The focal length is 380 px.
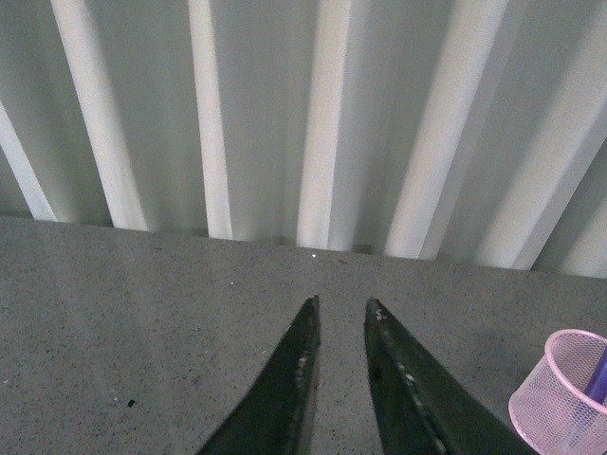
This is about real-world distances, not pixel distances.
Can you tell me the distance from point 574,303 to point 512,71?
34.1cm

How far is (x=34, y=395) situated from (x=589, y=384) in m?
0.540

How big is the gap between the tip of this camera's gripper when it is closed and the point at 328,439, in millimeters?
308

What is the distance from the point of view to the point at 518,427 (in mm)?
377

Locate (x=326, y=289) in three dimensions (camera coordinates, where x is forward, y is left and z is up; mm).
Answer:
(531, -33, -79)

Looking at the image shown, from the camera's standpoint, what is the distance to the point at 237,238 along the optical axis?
0.606 metres

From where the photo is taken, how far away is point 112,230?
2.028ft

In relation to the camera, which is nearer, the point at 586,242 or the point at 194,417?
the point at 194,417

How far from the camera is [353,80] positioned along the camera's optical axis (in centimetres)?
43.9

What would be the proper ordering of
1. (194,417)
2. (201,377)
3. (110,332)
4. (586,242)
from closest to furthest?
1. (194,417)
2. (201,377)
3. (110,332)
4. (586,242)

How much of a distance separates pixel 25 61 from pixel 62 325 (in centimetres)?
34.8

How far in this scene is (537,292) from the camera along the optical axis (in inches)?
22.05

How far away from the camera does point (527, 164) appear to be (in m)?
0.523

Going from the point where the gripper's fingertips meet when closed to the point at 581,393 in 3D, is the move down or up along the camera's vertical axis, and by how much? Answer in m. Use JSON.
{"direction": "down", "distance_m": 0.108}

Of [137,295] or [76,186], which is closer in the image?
[137,295]

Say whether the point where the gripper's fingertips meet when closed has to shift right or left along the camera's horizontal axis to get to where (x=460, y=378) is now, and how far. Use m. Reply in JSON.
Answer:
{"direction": "right", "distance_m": 0.169}

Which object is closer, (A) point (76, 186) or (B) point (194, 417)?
(B) point (194, 417)

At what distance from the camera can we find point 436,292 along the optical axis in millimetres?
542

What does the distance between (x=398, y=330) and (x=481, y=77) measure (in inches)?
17.19

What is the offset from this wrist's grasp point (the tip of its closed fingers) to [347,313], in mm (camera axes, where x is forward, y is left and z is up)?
(394, -49, -83)

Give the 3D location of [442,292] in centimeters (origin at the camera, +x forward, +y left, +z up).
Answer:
(54.3, -20.0, -8.5)

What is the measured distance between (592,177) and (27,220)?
892 mm

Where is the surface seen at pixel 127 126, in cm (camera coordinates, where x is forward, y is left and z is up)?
(51.6, 24.1, 14.6)

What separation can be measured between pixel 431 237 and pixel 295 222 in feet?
0.706

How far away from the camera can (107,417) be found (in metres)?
0.359

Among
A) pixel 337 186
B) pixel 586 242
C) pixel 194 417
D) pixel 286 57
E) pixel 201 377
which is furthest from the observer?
pixel 586 242

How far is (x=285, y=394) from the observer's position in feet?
0.212
